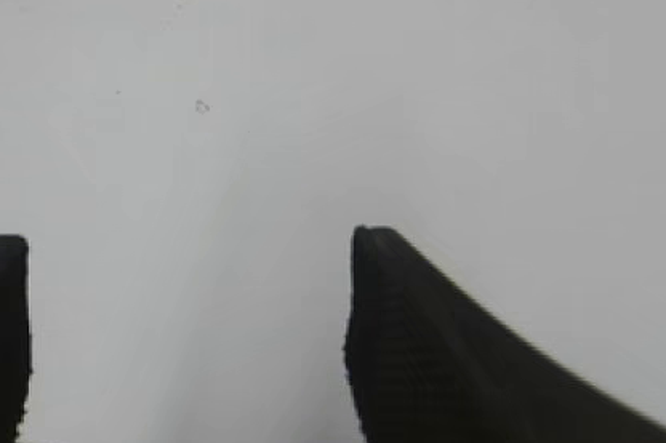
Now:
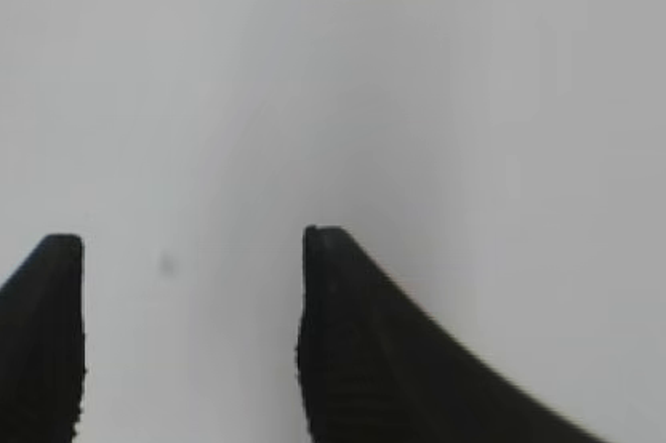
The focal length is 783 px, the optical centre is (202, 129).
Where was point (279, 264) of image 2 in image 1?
[308, 132]
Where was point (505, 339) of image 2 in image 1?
[539, 211]
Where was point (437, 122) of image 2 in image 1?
[461, 32]
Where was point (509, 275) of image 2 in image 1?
[540, 157]
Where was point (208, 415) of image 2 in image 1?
[232, 255]
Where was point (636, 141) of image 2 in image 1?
[652, 60]
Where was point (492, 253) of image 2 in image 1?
[521, 138]
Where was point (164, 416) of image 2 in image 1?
[185, 253]
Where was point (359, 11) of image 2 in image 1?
out of view
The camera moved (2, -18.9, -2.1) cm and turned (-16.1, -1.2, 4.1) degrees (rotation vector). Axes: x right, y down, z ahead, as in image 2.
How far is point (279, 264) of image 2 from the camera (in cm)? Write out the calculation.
Match in image 1: (308, 132)
Lens distortion: small
Without the rotation = (308, 132) rotated by (16.1, 1.2, -4.1) degrees = (321, -103)
Shift in y = -103 - 264 = -367 px
Pixels from centre = -103 - 129 = -232 px
Depth = (focal length * move down - pixels from centre * move ahead) / shift = (783 * (-18.9) - (-232) * (-2.1)) / (-367) = (-14798.7 - 487.2) / (-367) = -15285.9 / (-367) = 41.7 cm
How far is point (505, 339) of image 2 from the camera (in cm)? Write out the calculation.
Match in image 1: (539, 211)
Lens distortion: small
Without the rotation = (539, 211) rotated by (16.1, 1.2, -4.1) degrees = (561, -37)
Shift in y = -37 - 339 = -376 px
Pixels from centre = -37 - 129 = -166 px
Depth = (focal length * move down - pixels from centre * move ahead) / shift = (783 * (-18.9) - (-166) * (-2.1)) / (-376) = (-14798.7 - 348.6) / (-376) = -15147.3 / (-376) = 40.3 cm
